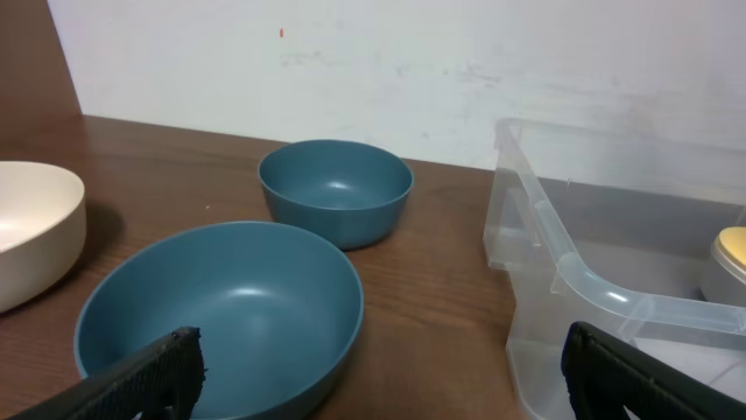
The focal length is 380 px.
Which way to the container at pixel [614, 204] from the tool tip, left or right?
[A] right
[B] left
[A] right
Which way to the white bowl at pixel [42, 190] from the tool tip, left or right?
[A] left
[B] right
[A] left
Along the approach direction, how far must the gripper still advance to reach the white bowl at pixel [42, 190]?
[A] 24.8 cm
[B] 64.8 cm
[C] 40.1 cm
[A] 24.8 cm
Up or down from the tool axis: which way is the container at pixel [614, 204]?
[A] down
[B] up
[A] down
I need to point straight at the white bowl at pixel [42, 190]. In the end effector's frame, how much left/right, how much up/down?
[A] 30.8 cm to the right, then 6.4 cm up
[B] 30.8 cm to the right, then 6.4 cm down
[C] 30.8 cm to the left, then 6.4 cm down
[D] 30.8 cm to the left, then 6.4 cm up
[C] 30.8 cm to the left, then 6.4 cm down
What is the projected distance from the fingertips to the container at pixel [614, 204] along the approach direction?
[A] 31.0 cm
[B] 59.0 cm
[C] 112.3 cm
[A] 31.0 cm
